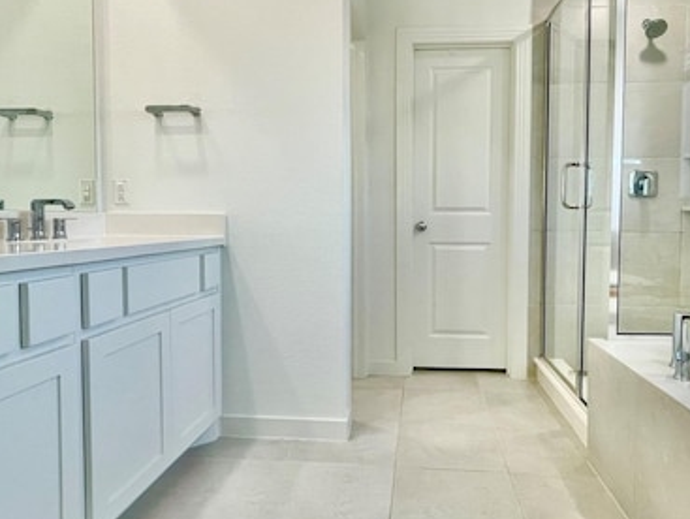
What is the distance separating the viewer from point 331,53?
195cm

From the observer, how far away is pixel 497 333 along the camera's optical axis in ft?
9.59

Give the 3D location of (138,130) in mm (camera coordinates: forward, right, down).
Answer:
(2126, -864, -555)

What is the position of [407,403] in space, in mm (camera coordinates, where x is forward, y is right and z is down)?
(2509, 343, 748)

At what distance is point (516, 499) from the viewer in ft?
5.23

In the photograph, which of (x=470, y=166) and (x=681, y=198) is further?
(x=470, y=166)

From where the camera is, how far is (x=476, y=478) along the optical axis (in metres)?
1.73

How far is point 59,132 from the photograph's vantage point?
6.42 feet

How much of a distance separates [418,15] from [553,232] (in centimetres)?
150

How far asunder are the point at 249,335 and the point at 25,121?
44.6 inches

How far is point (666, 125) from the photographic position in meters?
2.34

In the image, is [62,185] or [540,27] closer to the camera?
[62,185]

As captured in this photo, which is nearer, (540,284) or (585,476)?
(585,476)

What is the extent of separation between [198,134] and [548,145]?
1.93m

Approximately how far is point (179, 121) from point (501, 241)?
1.89 m

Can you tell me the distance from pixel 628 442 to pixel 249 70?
1968 mm

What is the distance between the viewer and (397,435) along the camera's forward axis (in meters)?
2.12

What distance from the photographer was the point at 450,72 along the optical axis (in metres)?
2.82

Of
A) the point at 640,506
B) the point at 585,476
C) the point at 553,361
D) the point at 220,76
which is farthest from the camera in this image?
the point at 553,361

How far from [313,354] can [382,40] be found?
188 cm

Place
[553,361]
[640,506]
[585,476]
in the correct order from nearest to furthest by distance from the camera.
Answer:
[640,506] < [585,476] < [553,361]

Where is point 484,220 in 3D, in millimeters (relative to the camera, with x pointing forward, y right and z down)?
(2863, 872, -241)

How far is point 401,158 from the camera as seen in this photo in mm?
2837
